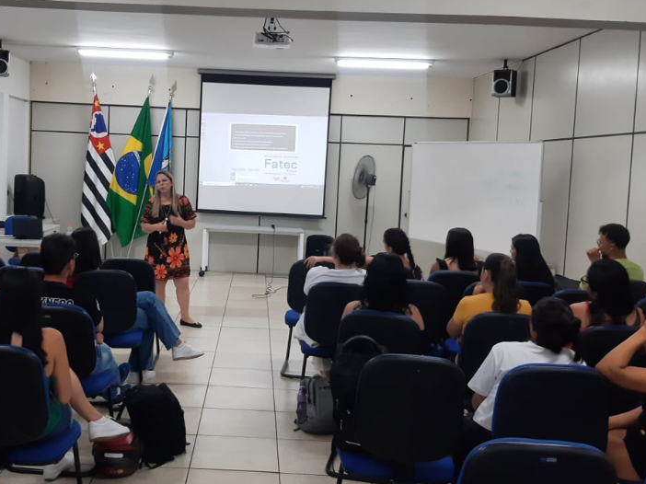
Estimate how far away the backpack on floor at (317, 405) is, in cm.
401.2
